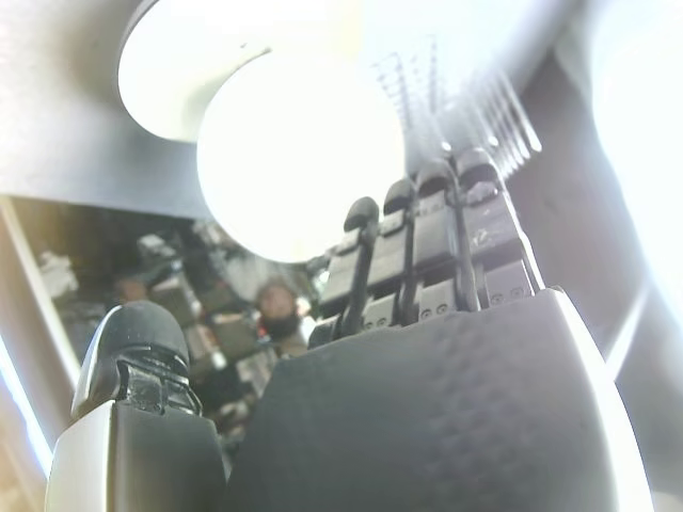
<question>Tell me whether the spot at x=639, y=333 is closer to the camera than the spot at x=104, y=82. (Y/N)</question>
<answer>N</answer>
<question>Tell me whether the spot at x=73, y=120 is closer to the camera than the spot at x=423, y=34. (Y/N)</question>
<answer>Y</answer>
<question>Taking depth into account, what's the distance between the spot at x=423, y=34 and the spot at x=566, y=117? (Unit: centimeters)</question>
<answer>39.3 centimetres</answer>
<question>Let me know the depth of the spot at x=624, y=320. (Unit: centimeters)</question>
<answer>64.7 centimetres</answer>
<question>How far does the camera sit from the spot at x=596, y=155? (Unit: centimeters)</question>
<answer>61.0 centimetres</answer>
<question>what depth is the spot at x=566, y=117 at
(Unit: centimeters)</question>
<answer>62.4 centimetres</answer>
